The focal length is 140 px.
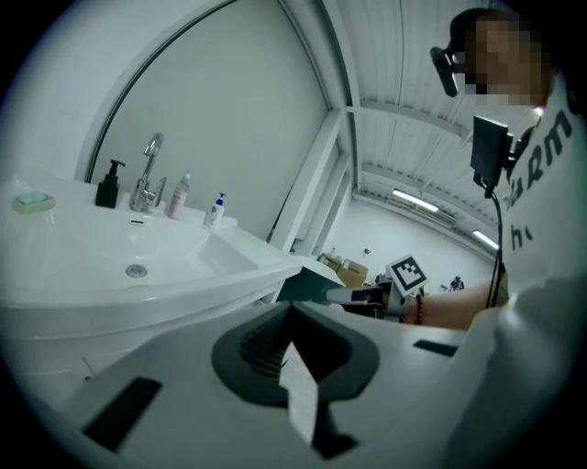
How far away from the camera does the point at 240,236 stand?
2.029 feet

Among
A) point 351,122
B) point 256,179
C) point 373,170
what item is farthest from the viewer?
point 373,170

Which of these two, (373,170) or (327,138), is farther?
(373,170)

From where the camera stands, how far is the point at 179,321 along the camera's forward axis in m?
0.17

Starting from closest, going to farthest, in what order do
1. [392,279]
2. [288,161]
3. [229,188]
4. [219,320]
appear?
[219,320]
[392,279]
[229,188]
[288,161]

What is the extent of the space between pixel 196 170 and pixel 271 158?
62.7cm

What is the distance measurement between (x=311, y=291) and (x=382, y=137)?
2.54m

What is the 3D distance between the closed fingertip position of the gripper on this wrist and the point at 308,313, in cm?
2.6

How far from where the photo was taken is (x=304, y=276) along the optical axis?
3.467 feet

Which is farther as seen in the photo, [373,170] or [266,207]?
[373,170]

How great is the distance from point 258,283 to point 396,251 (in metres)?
4.10

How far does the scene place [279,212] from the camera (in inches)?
58.91

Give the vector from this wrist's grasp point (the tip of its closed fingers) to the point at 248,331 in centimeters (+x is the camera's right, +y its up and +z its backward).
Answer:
(-3.1, 0.3, 4.8)

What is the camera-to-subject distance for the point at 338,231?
3748 millimetres

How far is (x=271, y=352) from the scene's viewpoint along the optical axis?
0.08 metres

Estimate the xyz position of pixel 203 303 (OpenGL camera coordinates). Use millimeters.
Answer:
(-140, -107, -181)

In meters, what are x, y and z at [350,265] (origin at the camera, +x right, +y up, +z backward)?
(1.135, -0.589, -2.562)

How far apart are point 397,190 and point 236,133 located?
10.515 feet

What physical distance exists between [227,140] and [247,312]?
94.4 centimetres

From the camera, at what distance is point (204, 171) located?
66.8 cm

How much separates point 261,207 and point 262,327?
4.035 feet

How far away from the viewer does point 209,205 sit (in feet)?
2.60

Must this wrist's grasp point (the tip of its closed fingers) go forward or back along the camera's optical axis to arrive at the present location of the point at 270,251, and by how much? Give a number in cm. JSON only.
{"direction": "forward", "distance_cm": 46.0}

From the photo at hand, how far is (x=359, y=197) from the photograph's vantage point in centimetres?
355.7

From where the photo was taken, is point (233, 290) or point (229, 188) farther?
point (229, 188)

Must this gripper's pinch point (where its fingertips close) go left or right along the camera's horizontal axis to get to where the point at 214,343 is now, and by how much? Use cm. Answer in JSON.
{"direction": "left", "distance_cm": 4.4}

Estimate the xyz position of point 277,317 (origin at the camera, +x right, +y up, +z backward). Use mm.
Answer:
(-10, -56, -85)
